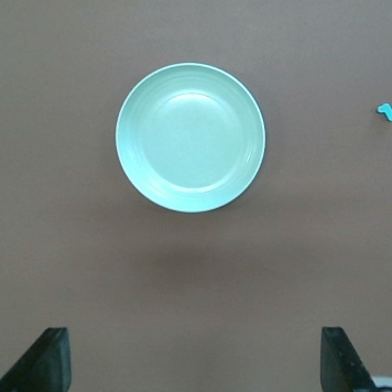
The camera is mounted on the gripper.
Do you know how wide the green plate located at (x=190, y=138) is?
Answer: About 197 mm.
